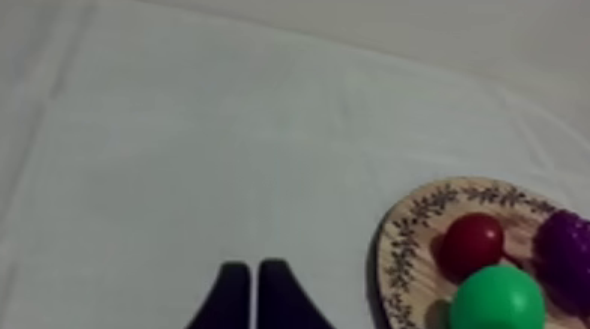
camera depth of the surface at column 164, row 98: 0.506 metres
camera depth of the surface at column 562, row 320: 0.431 metres
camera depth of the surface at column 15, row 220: 0.342 metres
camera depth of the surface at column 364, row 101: 0.610 metres
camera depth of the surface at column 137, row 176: 0.413 metres
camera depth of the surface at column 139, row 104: 0.483 metres
